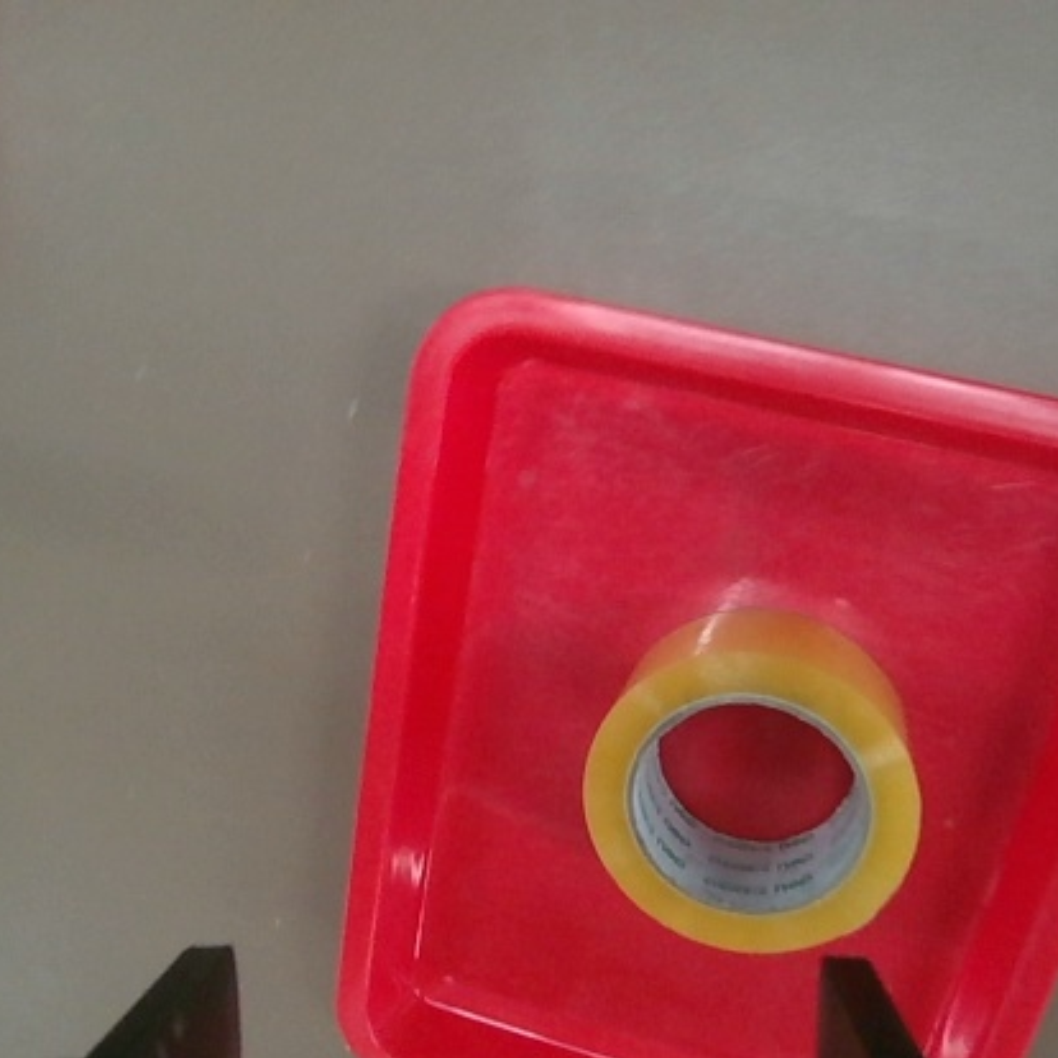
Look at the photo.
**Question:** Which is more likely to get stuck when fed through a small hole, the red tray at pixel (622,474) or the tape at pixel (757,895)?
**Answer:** The red tray.

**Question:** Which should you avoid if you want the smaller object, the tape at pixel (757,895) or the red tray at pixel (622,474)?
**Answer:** The red tray.

